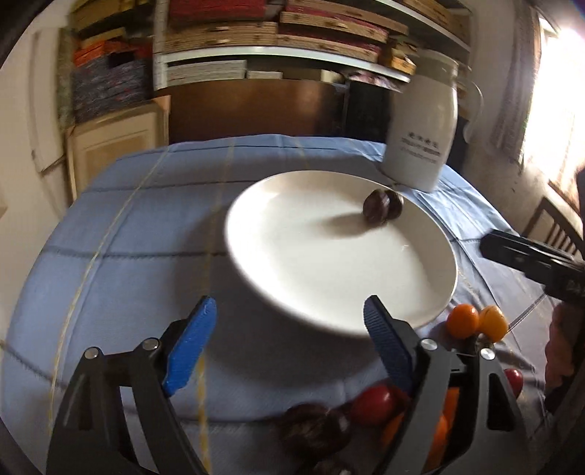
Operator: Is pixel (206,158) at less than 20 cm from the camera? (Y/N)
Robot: N
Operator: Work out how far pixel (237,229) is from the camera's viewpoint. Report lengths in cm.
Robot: about 21.8 cm
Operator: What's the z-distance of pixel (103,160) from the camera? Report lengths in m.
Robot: about 0.797 m
